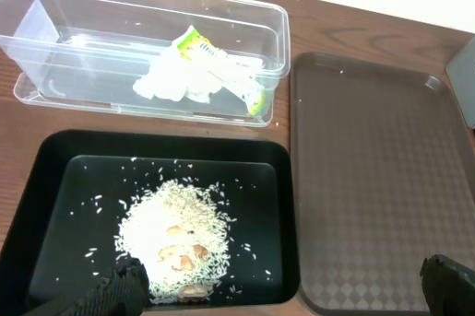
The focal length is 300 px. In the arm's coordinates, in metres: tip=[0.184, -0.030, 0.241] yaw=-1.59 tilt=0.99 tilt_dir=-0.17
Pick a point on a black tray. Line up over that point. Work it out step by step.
Black tray: at (41, 184)
Spot straight below the gripper: (226, 315)
Error right in the image ≈ -0.203 m
Error up in the image ≈ 0.115 m
Image right, in the arm's axes = (cos(yaw), sin(yaw)) = (cos(-1.59), sin(-1.59)) = (-0.019, -1.000)
Image up, in the arm's axes = (-sin(yaw), cos(yaw)) = (1.000, -0.019)
Move = error right × image right + error up × image up = -0.203 × (-0.019, -1.000) + 0.115 × (1.000, -0.019) = (0.119, 0.201) m
New position = tip + move = (0.184, -0.030) + (0.119, 0.201) = (0.303, 0.171) m
Length of the move = √(0.119² + 0.201²) = 0.234 m
Lined up before the move (within 0.02 m)? 0.234 ≥ 0.02, so no
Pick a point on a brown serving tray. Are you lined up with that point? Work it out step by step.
Brown serving tray: at (382, 175)
Spot straight below the gripper: (226, 315)
Error right in the image ≈ 0.203 m
Error up in the image ≈ 0.186 m
Image right, in the arm's axes = (cos(yaw), sin(yaw)) = (cos(-1.59), sin(-1.59)) = (-0.019, -1.000)
Image up, in the arm's axes = (-sin(yaw), cos(yaw)) = (1.000, -0.019)
Move = error right × image right + error up × image up = 0.203 × (-0.019, -1.000) + 0.186 × (1.000, -0.019) = (0.182, -0.207) m
New position = tip + move = (0.184, -0.030) + (0.182, -0.207) = (0.366, -0.237) m
Length of the move = √(0.182² + (-0.207)²) = 0.276 m
Lined up (within 0.02 m)? 0.276 ≥ 0.02, so no
